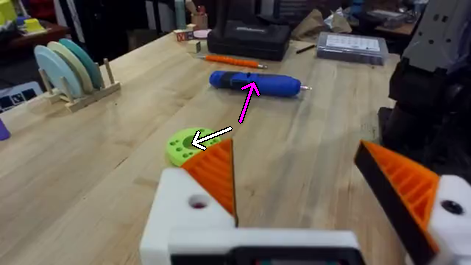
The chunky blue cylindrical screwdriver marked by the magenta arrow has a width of 4.3 centimetres.
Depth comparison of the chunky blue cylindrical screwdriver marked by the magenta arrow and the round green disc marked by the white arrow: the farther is the chunky blue cylindrical screwdriver.
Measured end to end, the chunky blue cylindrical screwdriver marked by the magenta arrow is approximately 22.9 centimetres.
